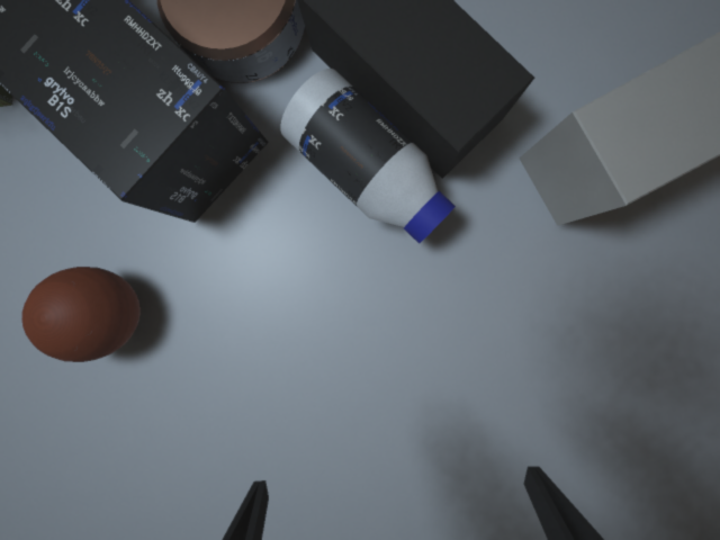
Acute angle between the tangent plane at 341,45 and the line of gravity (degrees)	1
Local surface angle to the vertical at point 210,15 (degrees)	90
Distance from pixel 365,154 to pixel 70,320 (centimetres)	17.9
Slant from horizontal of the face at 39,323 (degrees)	8
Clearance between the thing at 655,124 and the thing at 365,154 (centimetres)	5.7
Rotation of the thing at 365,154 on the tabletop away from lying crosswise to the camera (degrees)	44
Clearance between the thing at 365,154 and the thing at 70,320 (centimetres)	13.1
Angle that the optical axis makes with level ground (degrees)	87
